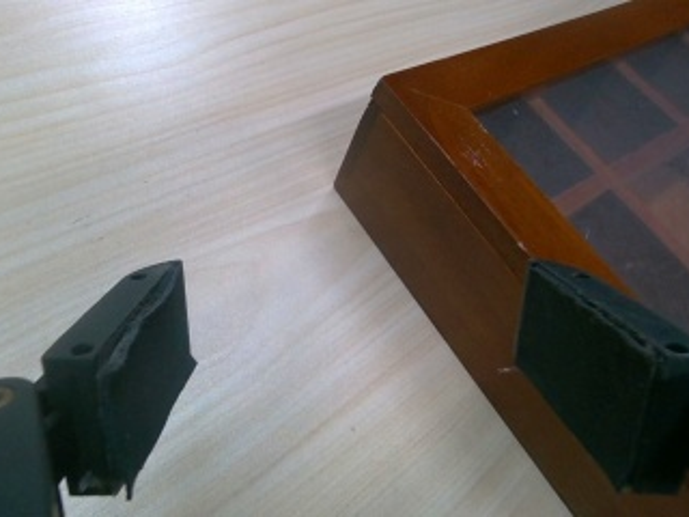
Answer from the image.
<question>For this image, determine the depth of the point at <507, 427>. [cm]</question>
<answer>The depth is 17.9 cm.</answer>
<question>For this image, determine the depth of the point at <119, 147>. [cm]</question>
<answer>The depth is 18.7 cm.</answer>
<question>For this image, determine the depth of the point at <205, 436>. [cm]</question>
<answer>The depth is 14.7 cm.</answer>
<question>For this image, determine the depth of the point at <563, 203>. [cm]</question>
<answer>The depth is 17.8 cm.</answer>
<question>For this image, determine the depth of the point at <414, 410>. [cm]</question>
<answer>The depth is 17.1 cm.</answer>
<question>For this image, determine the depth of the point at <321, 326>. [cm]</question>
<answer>The depth is 17.6 cm.</answer>
